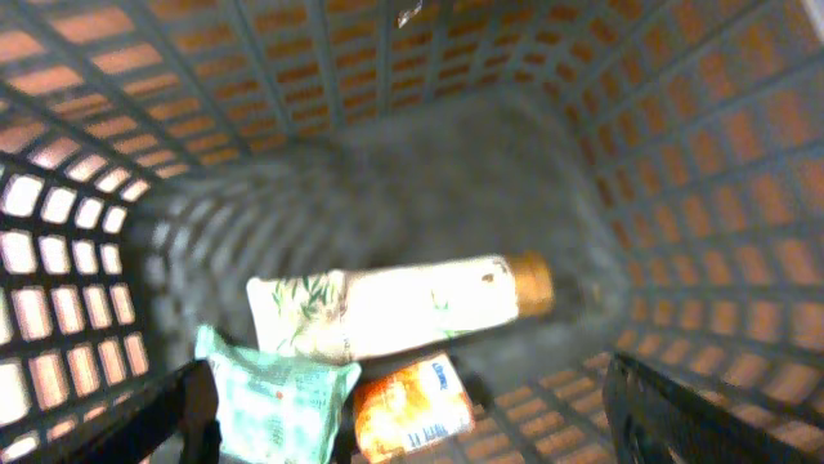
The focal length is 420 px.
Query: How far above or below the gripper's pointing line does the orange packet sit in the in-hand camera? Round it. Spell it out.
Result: fifteen centimetres down
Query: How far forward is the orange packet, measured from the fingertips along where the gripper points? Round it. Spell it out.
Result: thirteen centimetres
